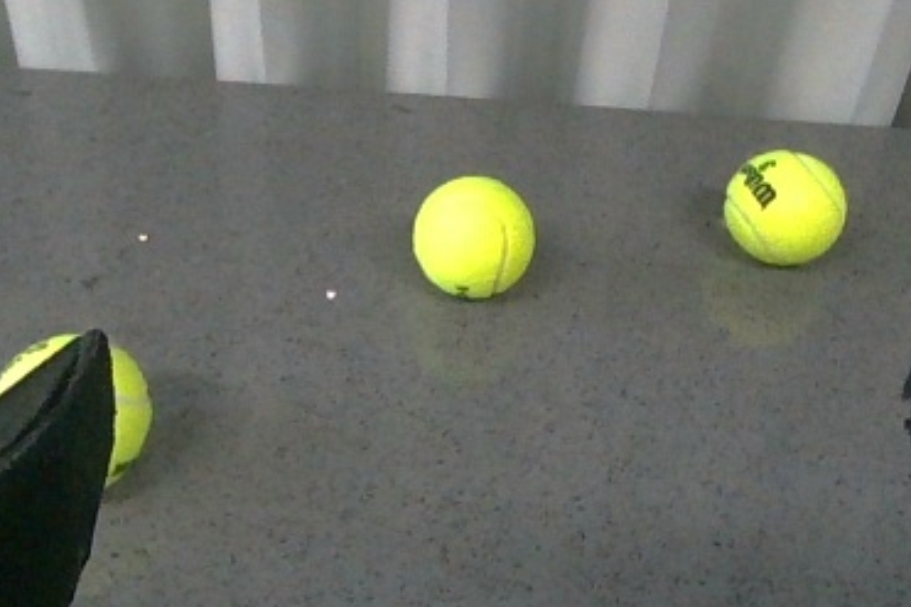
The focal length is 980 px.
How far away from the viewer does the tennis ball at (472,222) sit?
52.3 centimetres
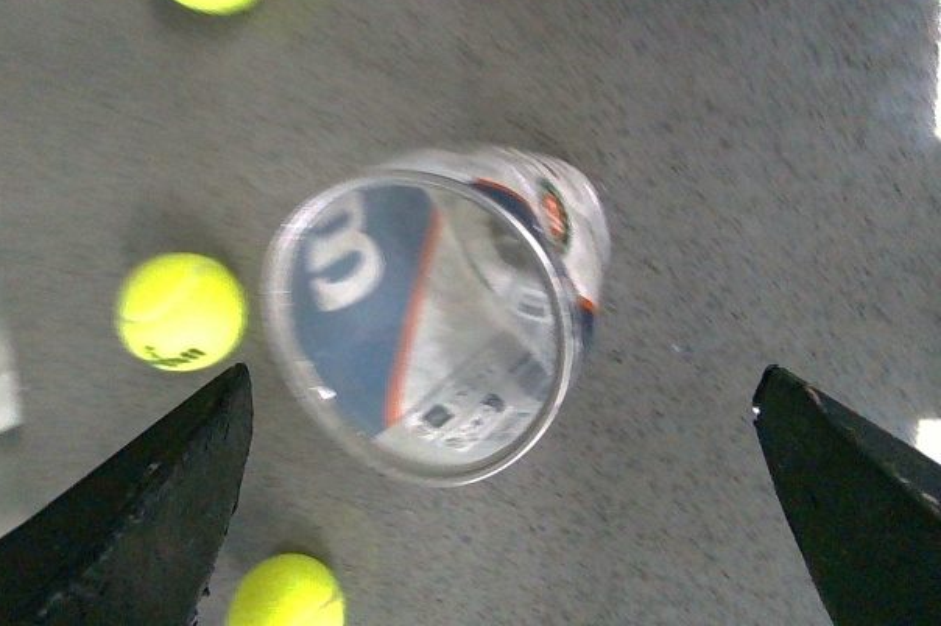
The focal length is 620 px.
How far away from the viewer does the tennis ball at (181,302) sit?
34.2 centimetres
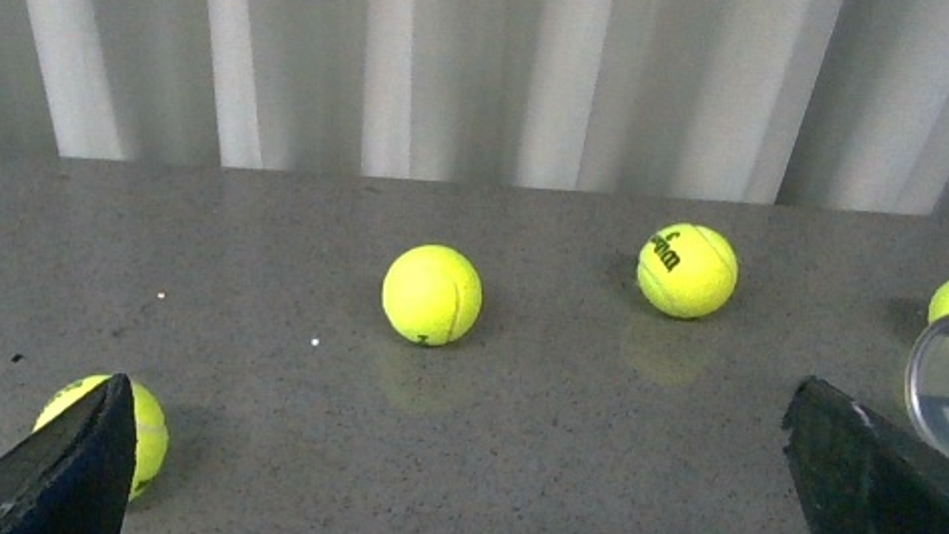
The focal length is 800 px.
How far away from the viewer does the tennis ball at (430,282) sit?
52.3 centimetres
